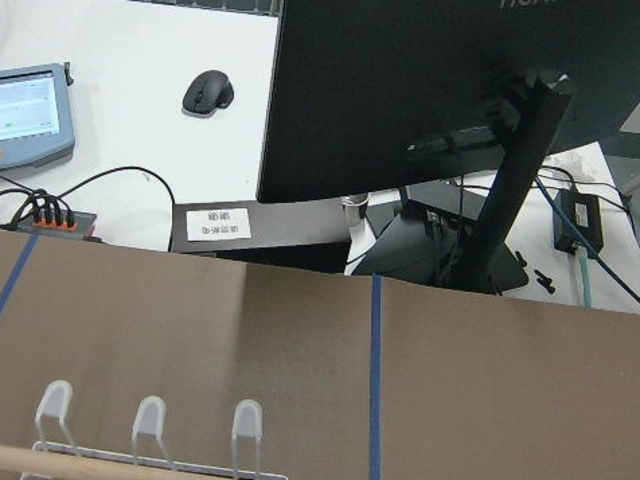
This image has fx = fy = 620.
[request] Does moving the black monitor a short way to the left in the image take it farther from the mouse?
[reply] no
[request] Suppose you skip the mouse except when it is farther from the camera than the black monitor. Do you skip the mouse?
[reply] no
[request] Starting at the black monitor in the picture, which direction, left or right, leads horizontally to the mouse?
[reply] left
